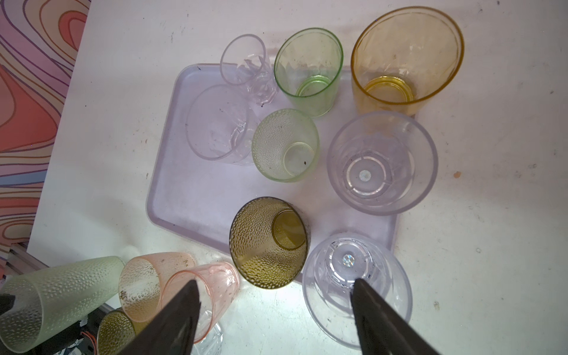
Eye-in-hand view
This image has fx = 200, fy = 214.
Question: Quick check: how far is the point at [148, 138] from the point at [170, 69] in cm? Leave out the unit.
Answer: 13.3

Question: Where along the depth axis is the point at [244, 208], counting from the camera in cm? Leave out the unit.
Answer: 19.4

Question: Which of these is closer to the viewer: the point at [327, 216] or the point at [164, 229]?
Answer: point at [327, 216]

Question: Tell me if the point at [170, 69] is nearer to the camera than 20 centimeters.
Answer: no

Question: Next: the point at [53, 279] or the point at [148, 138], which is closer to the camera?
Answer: point at [53, 279]

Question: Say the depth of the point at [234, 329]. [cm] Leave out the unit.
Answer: 28.6

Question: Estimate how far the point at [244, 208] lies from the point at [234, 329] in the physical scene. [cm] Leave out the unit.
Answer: 20.1

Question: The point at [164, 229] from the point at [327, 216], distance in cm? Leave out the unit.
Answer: 26.2

